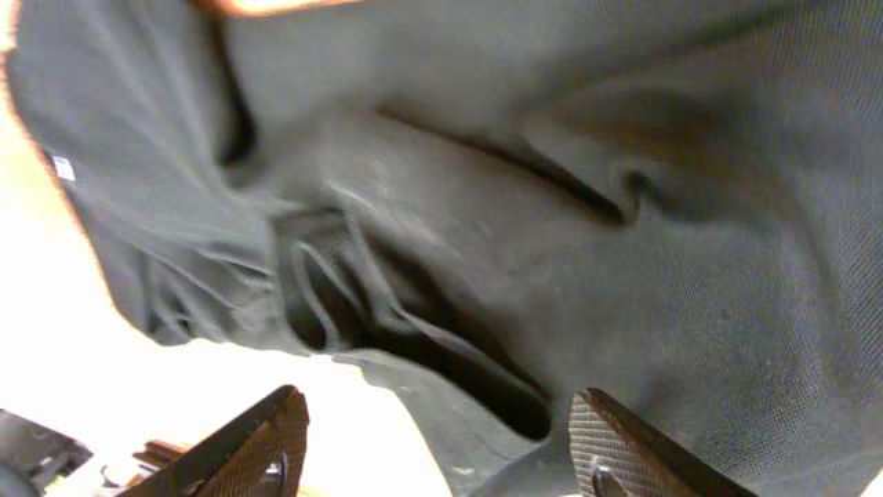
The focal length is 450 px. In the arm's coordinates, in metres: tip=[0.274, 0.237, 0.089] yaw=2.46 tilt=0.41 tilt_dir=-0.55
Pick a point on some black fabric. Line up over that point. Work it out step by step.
Black fabric: pixel (516, 199)
Where the gripper would land: (514, 272)
Offset right in the image ≈ -0.001 m
Offset up in the image ≈ 0.026 m
Image right, in the arm's axes = (cos(yaw), sin(yaw)) = (cos(2.46), sin(2.46)) = (-0.777, 0.630)
Image up, in the arm's axes = (-sin(yaw), cos(yaw)) = (-0.630, -0.777)
Move = offset right × image right + offset up × image up = -0.001 × (-0.777, 0.630) + 0.026 × (-0.630, -0.777) = (-0.016, -0.021) m
Target = tip + move = (0.274, 0.237) + (-0.016, -0.021) = (0.258, 0.216) m
Length of the move = √((-0.016)² + (-0.021)²) = 0.026 m
Lined up already (within 0.02 m)? 0.026 ≥ 0.02, so no
